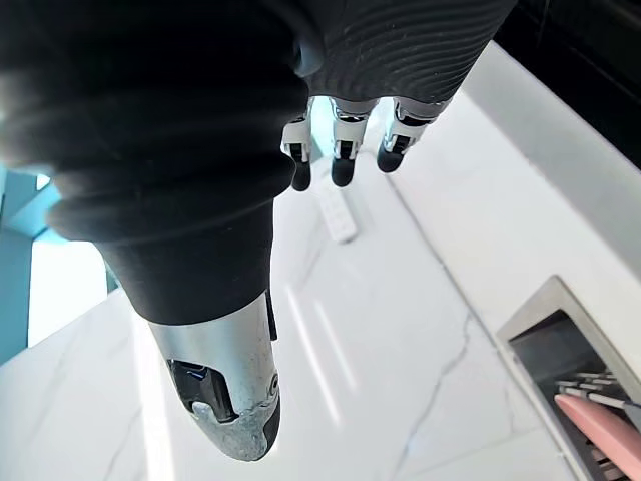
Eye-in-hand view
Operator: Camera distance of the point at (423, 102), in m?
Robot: 0.108
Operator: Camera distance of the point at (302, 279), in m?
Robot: 0.832
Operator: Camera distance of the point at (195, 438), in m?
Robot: 0.689
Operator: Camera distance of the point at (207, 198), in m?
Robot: 0.049
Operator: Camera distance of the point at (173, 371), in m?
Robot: 0.067
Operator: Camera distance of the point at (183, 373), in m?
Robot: 0.066
